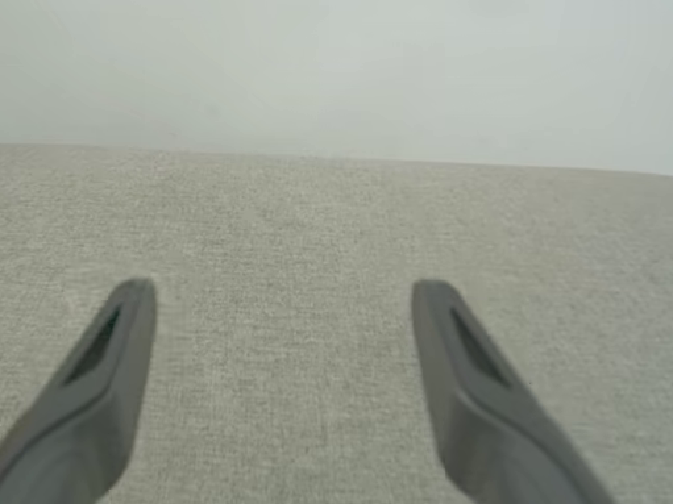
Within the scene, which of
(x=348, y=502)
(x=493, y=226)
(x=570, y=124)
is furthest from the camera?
(x=570, y=124)

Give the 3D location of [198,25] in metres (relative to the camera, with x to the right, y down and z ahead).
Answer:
(-0.115, -0.188, 0.523)

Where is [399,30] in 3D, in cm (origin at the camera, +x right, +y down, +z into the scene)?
(5.1, -18.4, 54.1)

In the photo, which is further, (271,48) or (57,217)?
(271,48)

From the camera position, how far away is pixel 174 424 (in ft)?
0.680

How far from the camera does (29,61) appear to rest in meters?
0.525

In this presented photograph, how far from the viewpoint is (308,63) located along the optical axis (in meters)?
0.548

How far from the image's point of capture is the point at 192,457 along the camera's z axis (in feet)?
0.649

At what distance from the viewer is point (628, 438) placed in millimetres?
229

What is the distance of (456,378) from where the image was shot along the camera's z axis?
0.279ft

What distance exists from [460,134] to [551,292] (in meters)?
0.324

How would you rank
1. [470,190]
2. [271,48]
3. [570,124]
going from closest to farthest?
[470,190] → [271,48] → [570,124]

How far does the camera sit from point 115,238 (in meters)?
0.295

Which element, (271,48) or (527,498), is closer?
(527,498)

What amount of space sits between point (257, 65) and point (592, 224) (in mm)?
313

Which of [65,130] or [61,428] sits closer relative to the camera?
[61,428]

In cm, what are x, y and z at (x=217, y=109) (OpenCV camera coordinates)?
(-10.5, -12.7, 56.2)

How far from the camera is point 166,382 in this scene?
221 mm

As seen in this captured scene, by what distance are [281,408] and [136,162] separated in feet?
0.735

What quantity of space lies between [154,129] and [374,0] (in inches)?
8.61

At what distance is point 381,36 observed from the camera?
542 mm

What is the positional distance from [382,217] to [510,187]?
0.100m

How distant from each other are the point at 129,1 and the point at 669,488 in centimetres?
49.0
